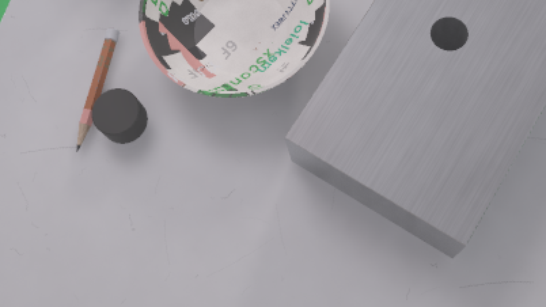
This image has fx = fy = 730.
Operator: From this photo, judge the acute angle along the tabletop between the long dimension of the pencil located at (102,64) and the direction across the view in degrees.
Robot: 78
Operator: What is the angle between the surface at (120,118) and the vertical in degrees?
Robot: 90
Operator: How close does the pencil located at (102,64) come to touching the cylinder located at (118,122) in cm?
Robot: 0.5
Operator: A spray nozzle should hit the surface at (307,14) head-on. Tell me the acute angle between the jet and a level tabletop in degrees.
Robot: 42
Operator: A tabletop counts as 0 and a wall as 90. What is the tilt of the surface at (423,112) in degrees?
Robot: 0
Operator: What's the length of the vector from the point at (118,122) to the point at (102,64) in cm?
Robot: 5.9
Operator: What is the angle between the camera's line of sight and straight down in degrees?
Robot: 16
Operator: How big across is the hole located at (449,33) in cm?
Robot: 2.5
